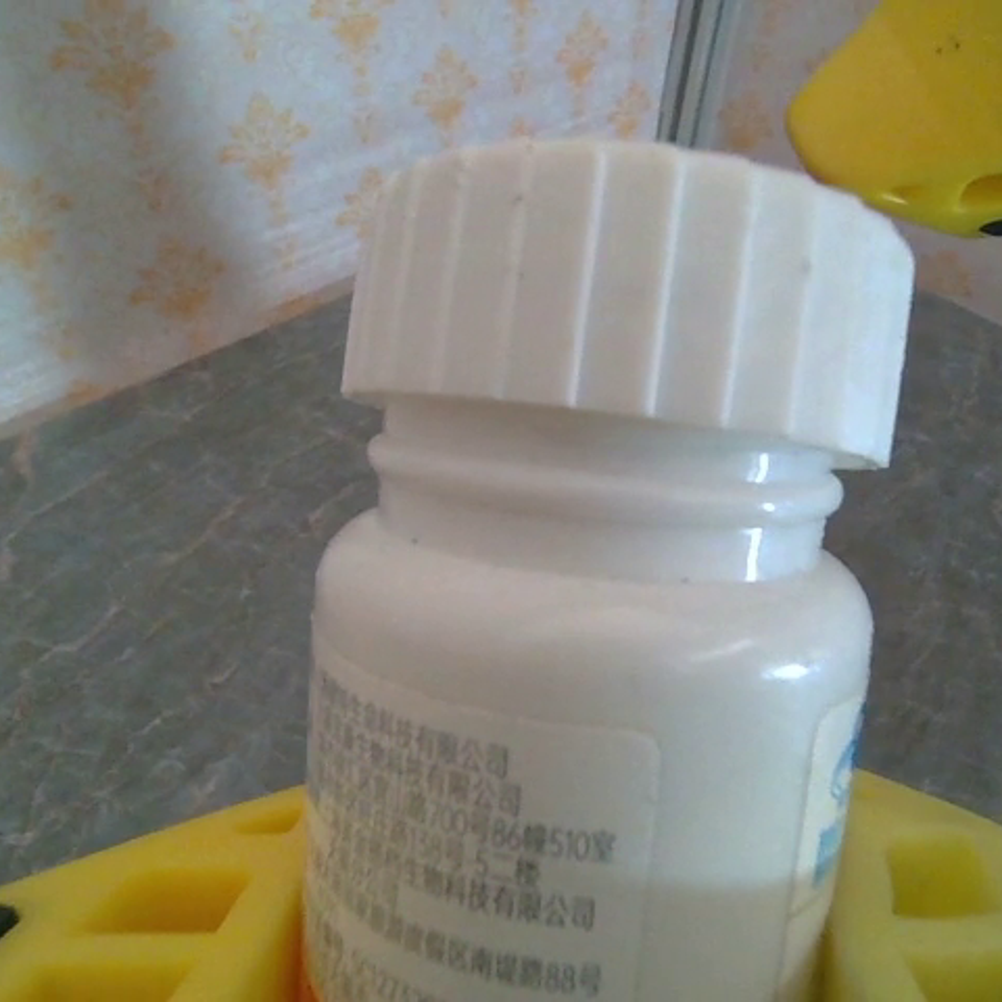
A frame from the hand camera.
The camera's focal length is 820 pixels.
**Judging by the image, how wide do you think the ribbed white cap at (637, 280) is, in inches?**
0.6 inches

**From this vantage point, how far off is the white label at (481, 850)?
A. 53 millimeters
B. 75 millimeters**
A

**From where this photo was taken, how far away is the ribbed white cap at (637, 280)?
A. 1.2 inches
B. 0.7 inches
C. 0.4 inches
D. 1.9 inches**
D

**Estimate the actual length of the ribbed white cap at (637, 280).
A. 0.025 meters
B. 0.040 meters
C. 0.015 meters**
B

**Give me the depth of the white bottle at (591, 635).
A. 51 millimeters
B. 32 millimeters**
A

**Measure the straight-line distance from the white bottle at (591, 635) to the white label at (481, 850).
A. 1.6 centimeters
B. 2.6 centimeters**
A

